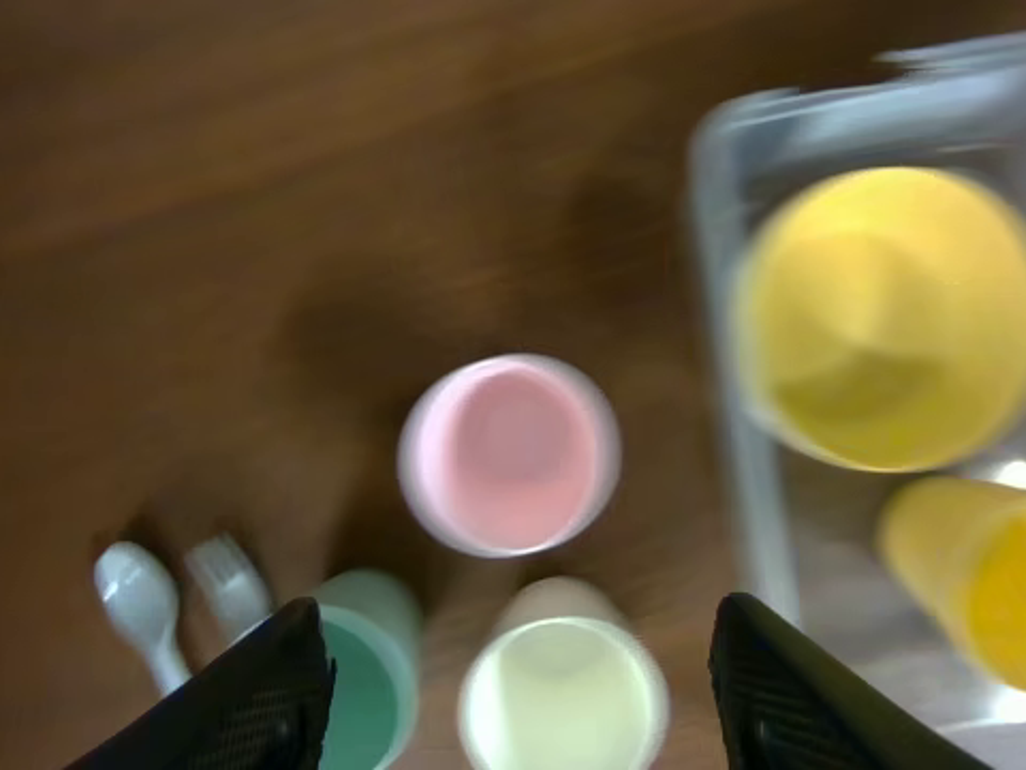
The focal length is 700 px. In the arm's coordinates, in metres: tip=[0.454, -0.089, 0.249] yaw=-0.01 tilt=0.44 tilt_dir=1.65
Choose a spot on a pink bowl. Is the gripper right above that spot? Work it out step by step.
Pink bowl: at (509, 452)
Going straight down, the gripper lands at: (548, 449)
Error right in the image ≈ -0.019 m
Error up in the image ≈ -0.002 m
Image right, in the arm's axes = (cos(yaw), sin(yaw)) = (cos(-0.01), sin(-0.01)) = (1.000, -0.010)
Image up, in the arm's axes = (-sin(yaw), cos(yaw)) = (0.010, 1.000)
Move = error right * image right + error up * image up = -0.019 * (1.000, -0.010) + (-0.002) * (0.010, 1.000) = (-0.019, -0.002) m
Goal = tip + move = (0.454, -0.089) + (-0.019, -0.002) = (0.435, -0.091) m
Length of the move = sqrt((-0.019)^2 + (-0.002)^2) = 0.019 m
Lined up (within 0.02 m)? 0.019 < 0.02, so yes
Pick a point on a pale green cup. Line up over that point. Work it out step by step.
Pale green cup: at (370, 612)
Going straight down, the gripper lands at: (548, 449)
Error right in the image ≈ -0.071 m
Error up in the image ≈ -0.063 m
Image right, in the arm's axes = (cos(yaw), sin(yaw)) = (cos(-0.01), sin(-0.01)) = (1.000, -0.010)
Image up, in the arm's axes = (-sin(yaw), cos(yaw)) = (0.010, 1.000)
Move = error right * image right + error up * image up = -0.071 * (1.000, -0.010) + (-0.063) * (0.010, 1.000) = (-0.072, -0.062) m
Goal = tip + move = (0.454, -0.089) + (-0.072, -0.062) = (0.382, -0.151) m
Length of the move = sqrt((-0.072)^2 + (-0.062)^2) = 0.095 m
Lined up before the move (within 0.02 m)? 0.095 >= 0.02, so no
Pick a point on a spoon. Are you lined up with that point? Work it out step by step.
Spoon: at (137, 595)
Going straight down, the gripper lands at: (548, 449)
Error right in the image ≈ -0.211 m
Error up in the image ≈ -0.079 m
Image right, in the arm's axes = (cos(yaw), sin(yaw)) = (cos(-0.01), sin(-0.01)) = (1.000, -0.010)
Image up, in the arm's axes = (-sin(yaw), cos(yaw)) = (0.010, 1.000)
Move = error right * image right + error up * image up = -0.211 * (1.000, -0.010) + (-0.079) * (0.010, 1.000) = (-0.212, -0.077) m
Goal = tip + move = (0.454, -0.089) + (-0.212, -0.077) = (0.242, -0.166) m
Length of the move = sqrt((-0.212)^2 + (-0.077)^2) = 0.226 m
Lined up (within 0.02 m)? 0.226 >= 0.02, so no
